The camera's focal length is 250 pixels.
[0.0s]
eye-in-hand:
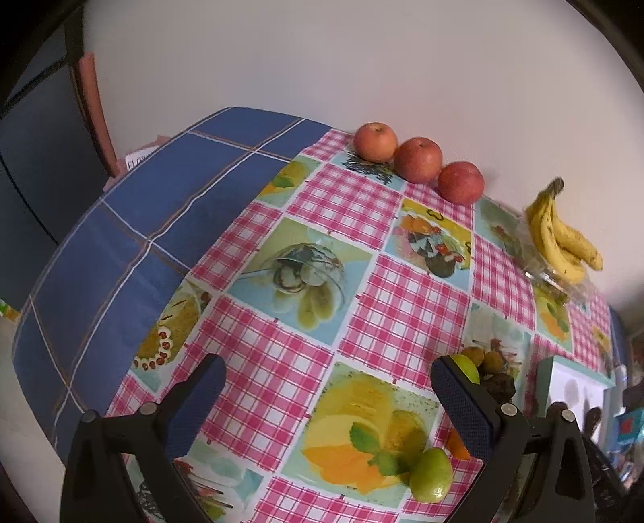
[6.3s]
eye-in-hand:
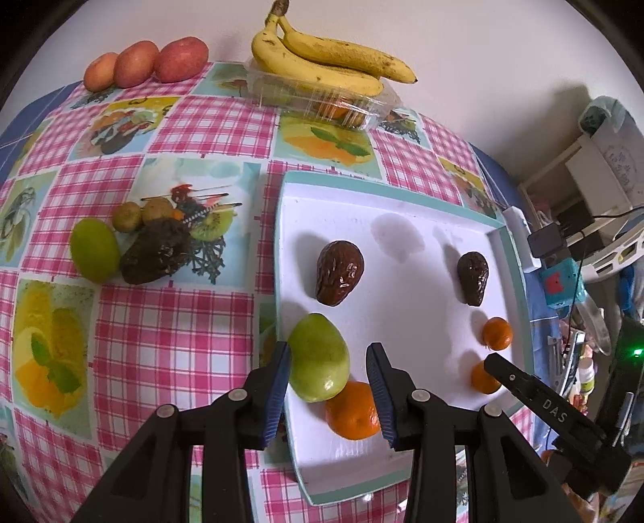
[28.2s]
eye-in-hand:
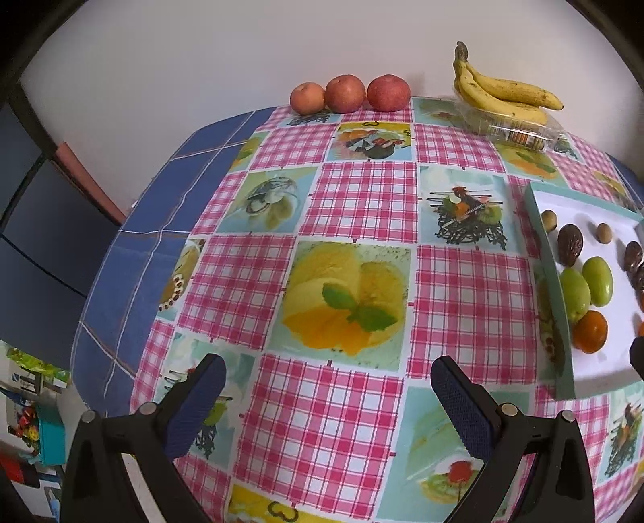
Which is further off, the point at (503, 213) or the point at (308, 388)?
point at (503, 213)
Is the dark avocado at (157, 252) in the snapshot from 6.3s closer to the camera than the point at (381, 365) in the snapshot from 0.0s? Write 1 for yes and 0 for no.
1
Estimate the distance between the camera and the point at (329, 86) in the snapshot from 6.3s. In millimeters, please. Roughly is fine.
200
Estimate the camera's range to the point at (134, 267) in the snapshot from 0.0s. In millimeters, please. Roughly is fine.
231
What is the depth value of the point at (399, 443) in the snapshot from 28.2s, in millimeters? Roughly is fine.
154
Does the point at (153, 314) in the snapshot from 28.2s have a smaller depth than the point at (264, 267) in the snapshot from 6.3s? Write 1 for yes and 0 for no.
0
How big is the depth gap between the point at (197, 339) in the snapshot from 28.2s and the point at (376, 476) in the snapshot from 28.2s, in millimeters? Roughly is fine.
89
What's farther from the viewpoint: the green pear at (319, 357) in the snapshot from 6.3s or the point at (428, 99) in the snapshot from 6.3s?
point at (428, 99) in the snapshot from 6.3s
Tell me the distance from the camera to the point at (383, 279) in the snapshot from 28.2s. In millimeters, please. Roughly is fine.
220
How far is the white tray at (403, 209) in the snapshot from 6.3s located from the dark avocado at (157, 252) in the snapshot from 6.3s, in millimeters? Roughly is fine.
217
